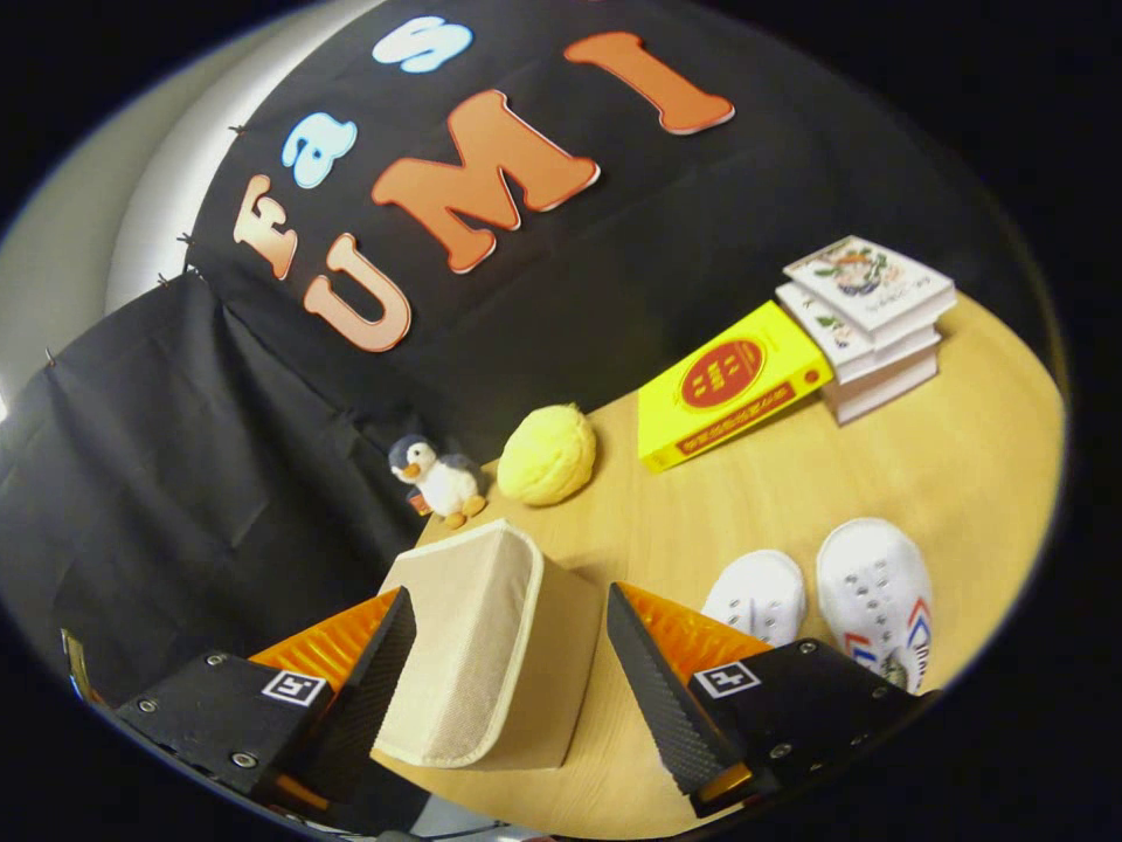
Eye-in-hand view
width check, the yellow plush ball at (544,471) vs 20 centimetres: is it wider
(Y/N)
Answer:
N
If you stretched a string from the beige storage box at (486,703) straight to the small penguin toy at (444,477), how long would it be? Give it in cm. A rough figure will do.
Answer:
About 57 centimetres
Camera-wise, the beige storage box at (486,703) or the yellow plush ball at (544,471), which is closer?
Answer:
The beige storage box
